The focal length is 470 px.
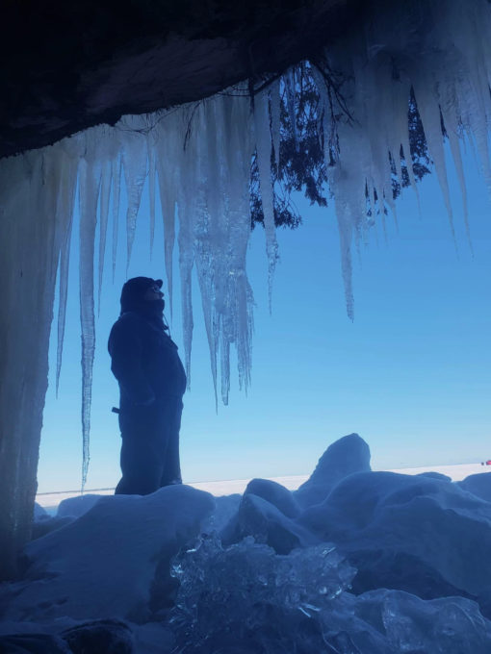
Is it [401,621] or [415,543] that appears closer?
[401,621]

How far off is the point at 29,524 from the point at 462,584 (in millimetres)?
2040

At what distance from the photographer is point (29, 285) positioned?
2561 millimetres

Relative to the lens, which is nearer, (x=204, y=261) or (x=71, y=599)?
(x=71, y=599)

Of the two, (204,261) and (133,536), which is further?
(204,261)

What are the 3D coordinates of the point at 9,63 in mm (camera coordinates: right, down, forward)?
(-886, -988, 1779)

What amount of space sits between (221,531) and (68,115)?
2.21m

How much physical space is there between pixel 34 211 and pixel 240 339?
139 centimetres

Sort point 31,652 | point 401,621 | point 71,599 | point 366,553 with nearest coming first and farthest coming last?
point 31,652 < point 401,621 < point 71,599 < point 366,553

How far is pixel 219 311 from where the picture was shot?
288cm

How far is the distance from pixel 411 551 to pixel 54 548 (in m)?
1.62

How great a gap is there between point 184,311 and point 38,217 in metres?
0.98

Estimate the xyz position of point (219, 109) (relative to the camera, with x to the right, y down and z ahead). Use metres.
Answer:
(-0.14, -1.19, 2.58)

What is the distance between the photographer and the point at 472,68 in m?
2.04

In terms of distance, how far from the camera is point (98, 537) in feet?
7.00

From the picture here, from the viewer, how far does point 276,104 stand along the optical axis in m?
2.44

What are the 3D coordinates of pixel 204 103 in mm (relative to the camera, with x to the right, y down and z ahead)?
(-222, -1213, 2570)

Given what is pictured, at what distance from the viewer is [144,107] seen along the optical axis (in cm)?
227

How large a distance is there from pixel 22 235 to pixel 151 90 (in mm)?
1070

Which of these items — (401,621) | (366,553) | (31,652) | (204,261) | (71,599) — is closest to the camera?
(31,652)

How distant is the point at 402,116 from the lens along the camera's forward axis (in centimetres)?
231

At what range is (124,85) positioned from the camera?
203 cm

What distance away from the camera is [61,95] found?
1.99m
